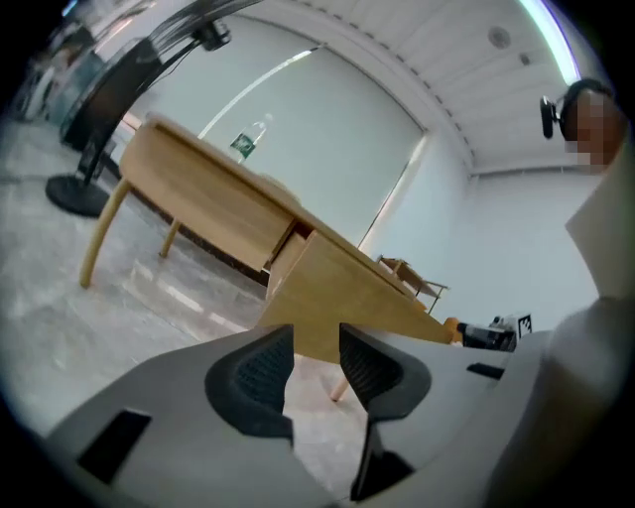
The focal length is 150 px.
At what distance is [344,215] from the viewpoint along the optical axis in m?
1.51

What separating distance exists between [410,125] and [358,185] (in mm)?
1424

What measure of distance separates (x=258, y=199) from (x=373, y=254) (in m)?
1.31

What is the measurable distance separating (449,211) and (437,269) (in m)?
0.84

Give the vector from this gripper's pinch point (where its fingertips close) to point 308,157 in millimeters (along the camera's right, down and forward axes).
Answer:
(-110, -945, 1218)

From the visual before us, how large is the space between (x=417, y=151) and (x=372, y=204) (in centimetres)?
112.5

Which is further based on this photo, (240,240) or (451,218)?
(451,218)

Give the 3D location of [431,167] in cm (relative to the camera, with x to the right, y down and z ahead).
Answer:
(141.6, -103.4, 150.0)

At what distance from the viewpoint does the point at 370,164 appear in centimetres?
151.5

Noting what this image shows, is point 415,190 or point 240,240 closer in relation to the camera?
point 240,240

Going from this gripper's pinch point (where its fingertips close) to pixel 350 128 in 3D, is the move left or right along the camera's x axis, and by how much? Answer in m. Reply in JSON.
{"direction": "right", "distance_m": 0.349}

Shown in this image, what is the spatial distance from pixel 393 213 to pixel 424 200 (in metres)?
0.54

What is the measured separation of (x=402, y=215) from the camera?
143.8 cm

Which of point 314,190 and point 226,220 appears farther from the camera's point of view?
point 314,190

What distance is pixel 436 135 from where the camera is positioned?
4.888ft

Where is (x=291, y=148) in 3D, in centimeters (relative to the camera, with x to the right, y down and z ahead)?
(-26.2, -96.4, 127.2)

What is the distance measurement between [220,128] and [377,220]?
185.7 centimetres

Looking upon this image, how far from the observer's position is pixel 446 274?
1.82 metres

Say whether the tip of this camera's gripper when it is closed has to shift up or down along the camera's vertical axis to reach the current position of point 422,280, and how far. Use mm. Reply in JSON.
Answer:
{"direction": "down", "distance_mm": 212}

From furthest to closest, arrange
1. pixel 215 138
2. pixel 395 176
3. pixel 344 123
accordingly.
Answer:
pixel 395 176 → pixel 344 123 → pixel 215 138

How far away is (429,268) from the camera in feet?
5.52

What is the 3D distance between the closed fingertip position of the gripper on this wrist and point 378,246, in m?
1.41

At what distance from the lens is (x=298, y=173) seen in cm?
132.8

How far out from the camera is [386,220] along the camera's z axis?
143.9 cm

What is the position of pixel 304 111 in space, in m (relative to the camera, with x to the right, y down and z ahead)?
(-0.150, -1.428, 1.237)

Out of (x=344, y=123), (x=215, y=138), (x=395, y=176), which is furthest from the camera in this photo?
(x=395, y=176)

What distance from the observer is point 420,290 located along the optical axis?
1357mm
